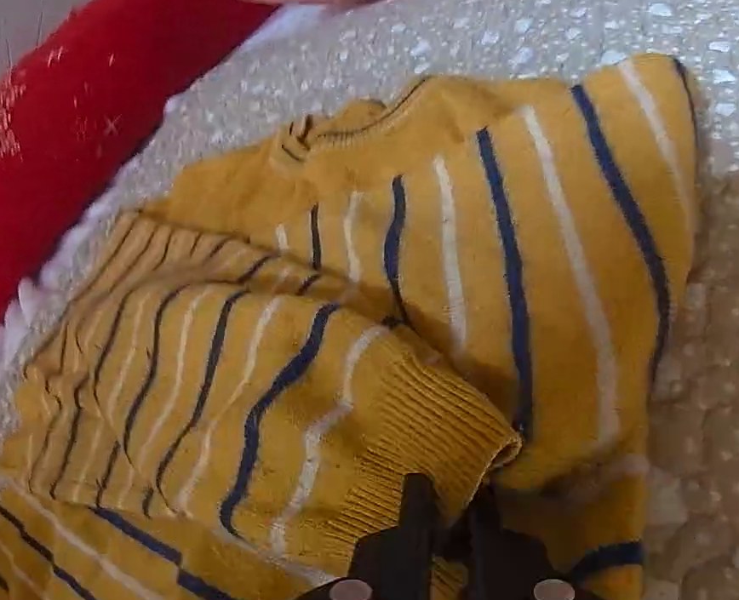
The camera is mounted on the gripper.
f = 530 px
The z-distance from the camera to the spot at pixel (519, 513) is 12.0cm.
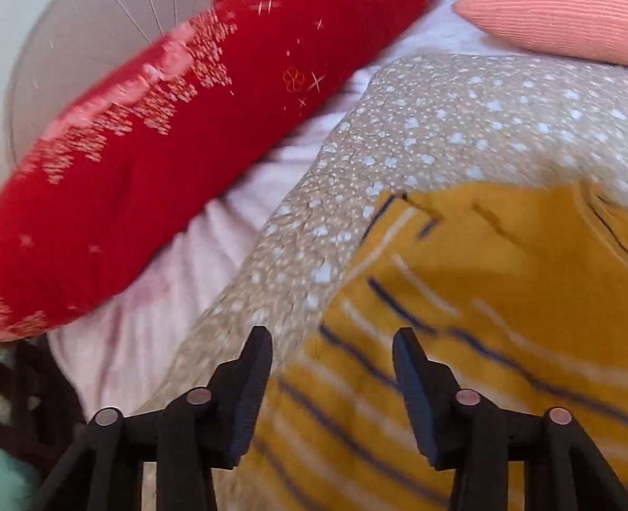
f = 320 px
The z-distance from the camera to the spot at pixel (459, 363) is 14.8cm.
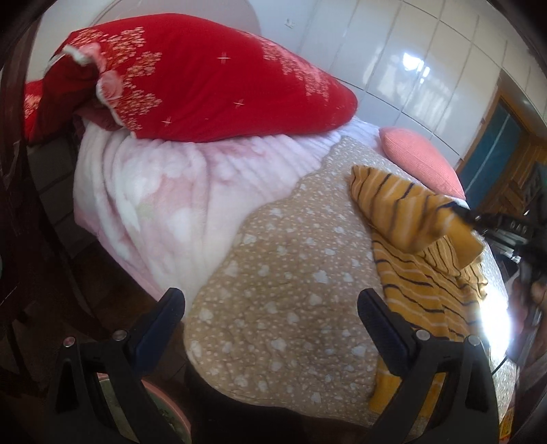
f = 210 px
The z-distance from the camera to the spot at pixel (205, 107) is 30.3cm.
